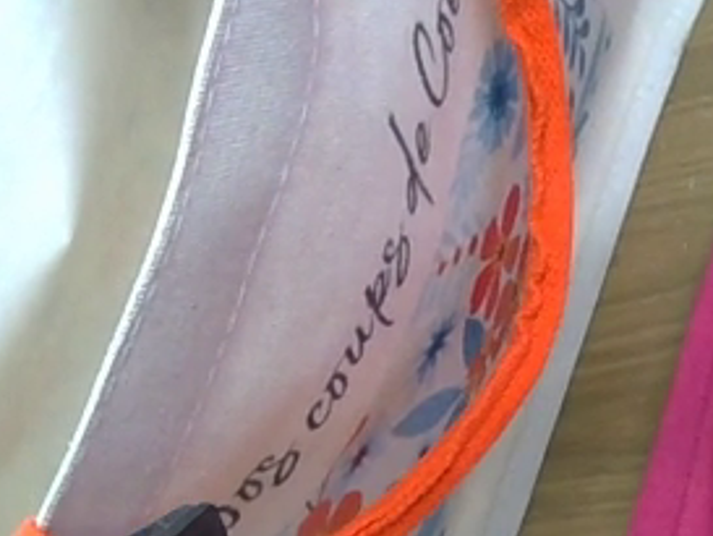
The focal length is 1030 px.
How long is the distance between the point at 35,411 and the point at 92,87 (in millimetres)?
104

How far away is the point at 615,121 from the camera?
404 millimetres

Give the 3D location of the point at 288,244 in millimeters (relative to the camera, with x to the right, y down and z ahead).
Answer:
(-12, -4, 207)

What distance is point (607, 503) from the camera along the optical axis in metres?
0.37

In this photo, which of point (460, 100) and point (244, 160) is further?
point (460, 100)

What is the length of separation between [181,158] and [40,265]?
0.17 m

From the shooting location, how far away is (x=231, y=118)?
0.19m

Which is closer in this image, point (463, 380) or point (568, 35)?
point (463, 380)

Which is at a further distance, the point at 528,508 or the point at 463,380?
the point at 528,508

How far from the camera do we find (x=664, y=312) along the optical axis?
0.38 m

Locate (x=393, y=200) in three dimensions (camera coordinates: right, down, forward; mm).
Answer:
(9, -15, 240)

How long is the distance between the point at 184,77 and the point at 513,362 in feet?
0.55

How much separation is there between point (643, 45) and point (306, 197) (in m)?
0.25

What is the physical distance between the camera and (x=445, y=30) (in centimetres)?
24.9

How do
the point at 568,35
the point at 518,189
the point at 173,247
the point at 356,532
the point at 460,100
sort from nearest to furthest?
the point at 173,247 < the point at 356,532 < the point at 460,100 < the point at 518,189 < the point at 568,35

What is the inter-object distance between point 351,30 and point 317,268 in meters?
0.05

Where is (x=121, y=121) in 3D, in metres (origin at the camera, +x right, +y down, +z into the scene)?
(-0.073, -0.045, 0.354)

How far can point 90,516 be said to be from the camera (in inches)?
7.09

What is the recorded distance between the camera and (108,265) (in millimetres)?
358

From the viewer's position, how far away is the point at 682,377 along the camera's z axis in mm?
350

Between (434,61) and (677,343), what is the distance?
0.18m

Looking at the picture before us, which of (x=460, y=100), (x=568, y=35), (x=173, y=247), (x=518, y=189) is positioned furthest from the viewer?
(x=568, y=35)

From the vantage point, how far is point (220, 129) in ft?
0.61
